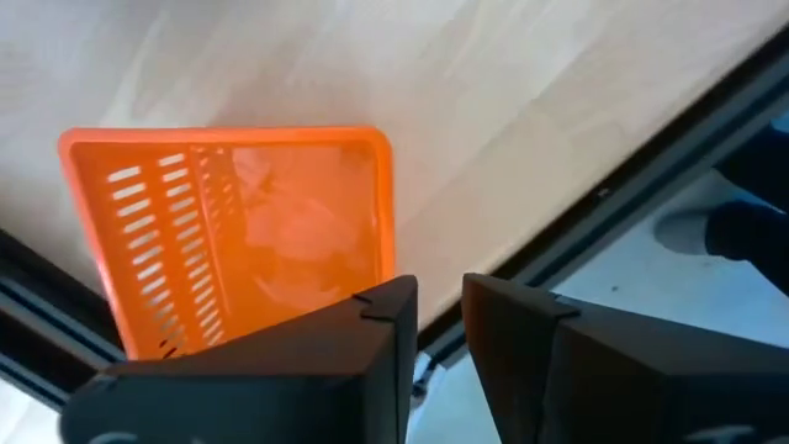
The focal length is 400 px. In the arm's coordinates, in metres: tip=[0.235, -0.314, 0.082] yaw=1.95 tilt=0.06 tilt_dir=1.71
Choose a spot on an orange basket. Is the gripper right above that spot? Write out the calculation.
Orange basket: pixel (237, 216)
Going straight down, the gripper lands at: (403, 177)
Error right in the picture: about -0.100 m
Error up in the picture: about -0.021 m
Picture right, in the arm's axes = (cos(yaw), sin(yaw)) = (cos(1.95), sin(1.95)) = (-0.370, 0.929)
Picture up, in the arm's axes = (-sin(yaw), cos(yaw)) = (-0.929, -0.370)
Move = error right * picture right + error up * picture up = -0.100 * (-0.370, 0.929) + (-0.021) * (-0.929, -0.370) = (0.057, -0.085) m
Goal = tip + move = (0.235, -0.314) + (0.057, -0.085) = (0.292, -0.399) m
Distance to move = sqrt(0.057^2 + (-0.085)^2) = 0.102 m
Lined up (within 0.02 m)? 0.102 >= 0.02, so no
